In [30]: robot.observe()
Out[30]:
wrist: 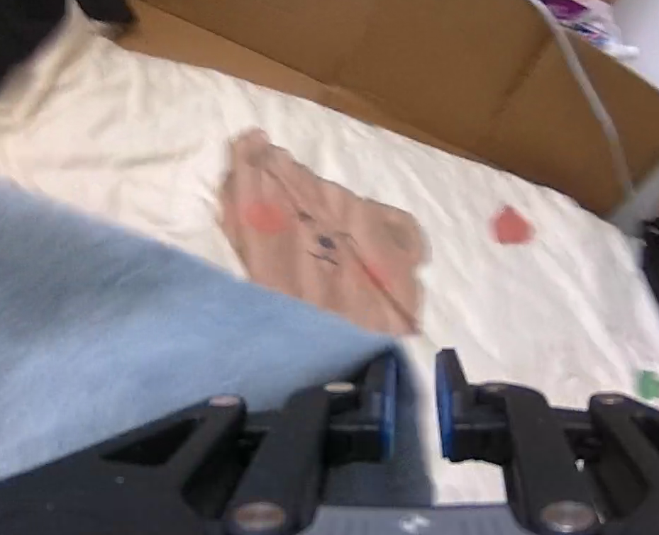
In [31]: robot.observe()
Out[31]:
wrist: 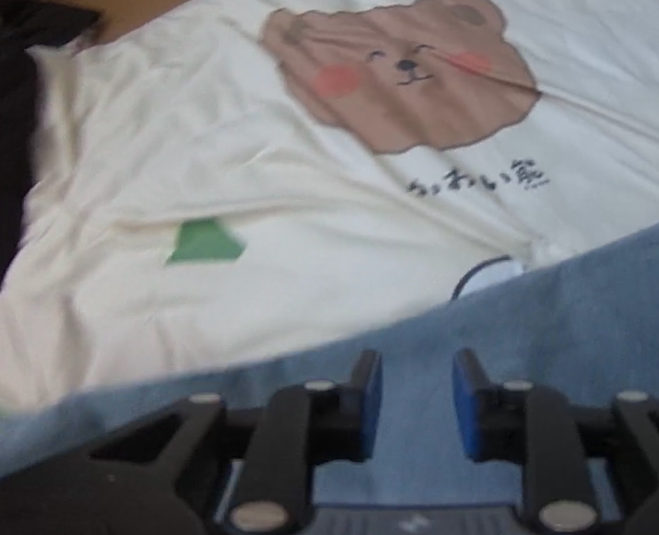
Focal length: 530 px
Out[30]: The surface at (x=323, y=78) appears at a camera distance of 64 cm.
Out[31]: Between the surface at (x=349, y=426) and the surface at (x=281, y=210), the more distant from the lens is the surface at (x=281, y=210).
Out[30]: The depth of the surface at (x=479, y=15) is 54 cm.
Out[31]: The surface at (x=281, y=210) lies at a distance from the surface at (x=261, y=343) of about 9 cm.
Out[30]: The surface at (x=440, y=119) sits 63 cm from the camera.
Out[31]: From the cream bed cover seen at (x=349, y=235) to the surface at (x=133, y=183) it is 17 cm.
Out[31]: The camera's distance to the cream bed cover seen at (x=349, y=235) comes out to 33 cm.
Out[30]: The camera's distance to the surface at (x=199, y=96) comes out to 48 cm.
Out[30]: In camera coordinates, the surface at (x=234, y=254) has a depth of 36 cm.
